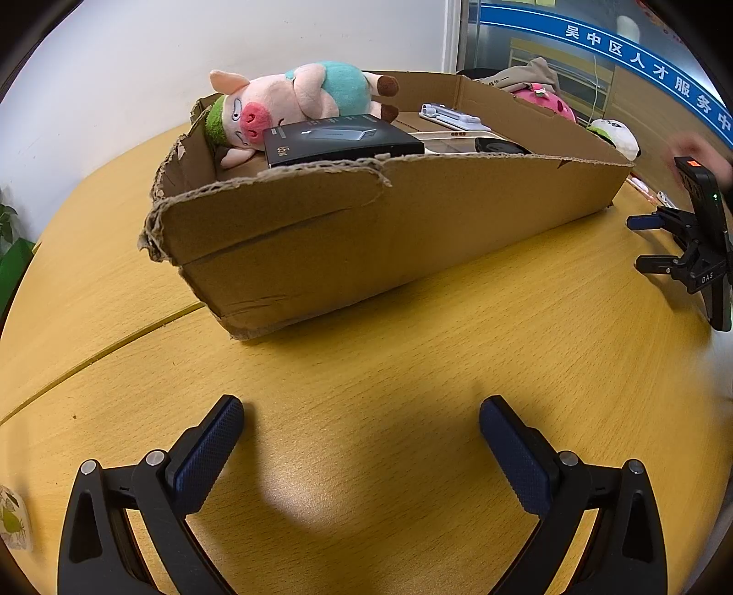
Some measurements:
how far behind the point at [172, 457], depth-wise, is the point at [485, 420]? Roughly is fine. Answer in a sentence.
Behind the point at [172, 457], at a greater camera distance, sits the point at [485, 420], by 4 cm.
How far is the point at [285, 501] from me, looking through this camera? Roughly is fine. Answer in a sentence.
The point at [285, 501] lies at roughly 9 cm from the camera.
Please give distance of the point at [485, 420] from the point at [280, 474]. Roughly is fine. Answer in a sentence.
The vector from the point at [485, 420] to the point at [280, 474] has a length of 8 cm.
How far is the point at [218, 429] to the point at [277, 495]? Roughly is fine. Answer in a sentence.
The actual distance between the point at [218, 429] and the point at [277, 495] is close to 4 cm.
